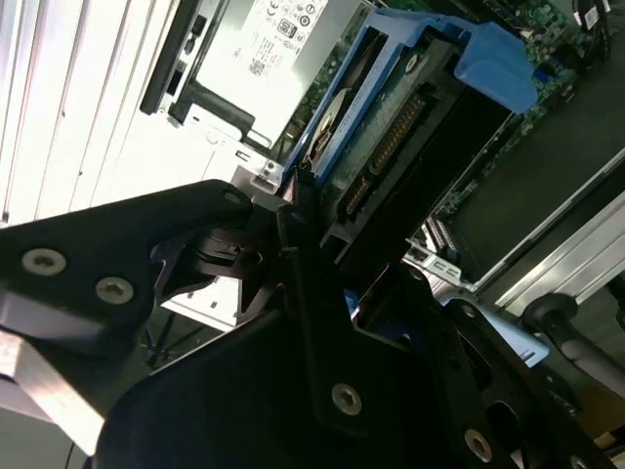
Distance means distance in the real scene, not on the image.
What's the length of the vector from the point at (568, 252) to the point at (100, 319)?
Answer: 64.2 cm
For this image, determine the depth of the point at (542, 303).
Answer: 60.2 cm
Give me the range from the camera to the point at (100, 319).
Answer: 6.2 cm
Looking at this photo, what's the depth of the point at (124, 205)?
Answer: 8.6 cm
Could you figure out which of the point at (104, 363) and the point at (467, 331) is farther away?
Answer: the point at (467, 331)
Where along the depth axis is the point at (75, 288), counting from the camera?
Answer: 6.4 cm
